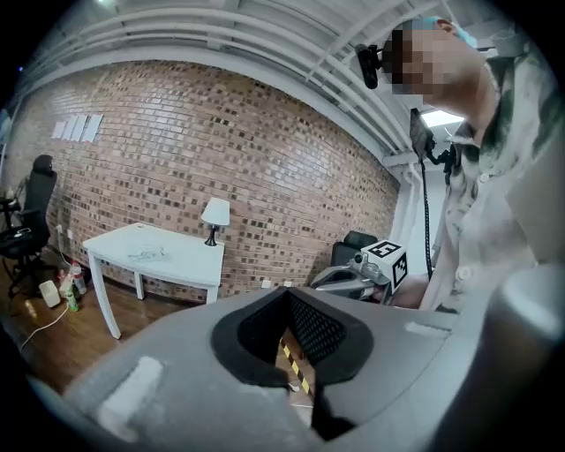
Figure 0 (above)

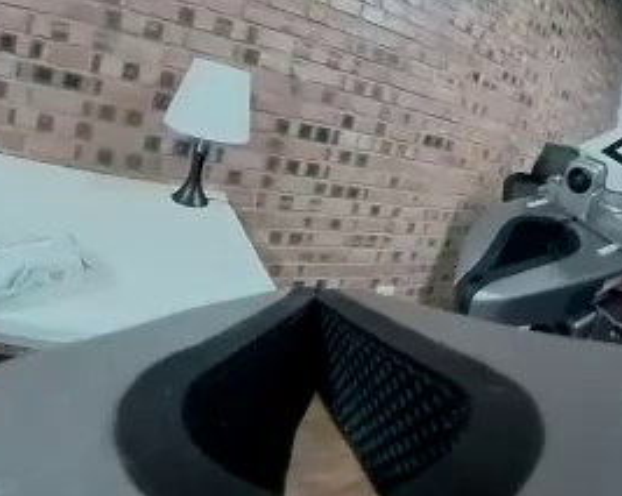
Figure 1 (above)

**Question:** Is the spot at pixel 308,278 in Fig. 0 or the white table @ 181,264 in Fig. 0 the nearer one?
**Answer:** white table @ 181,264 in Fig. 0

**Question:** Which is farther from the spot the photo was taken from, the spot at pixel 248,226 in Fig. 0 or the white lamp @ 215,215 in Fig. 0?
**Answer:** spot at pixel 248,226 in Fig. 0

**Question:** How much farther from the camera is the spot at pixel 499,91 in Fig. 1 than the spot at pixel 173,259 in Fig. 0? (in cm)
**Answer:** 73.3

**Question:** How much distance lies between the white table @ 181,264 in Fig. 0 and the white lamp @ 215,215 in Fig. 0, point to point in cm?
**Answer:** 40.6

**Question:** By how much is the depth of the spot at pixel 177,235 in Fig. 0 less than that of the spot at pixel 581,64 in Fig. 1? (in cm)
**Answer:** 63.7

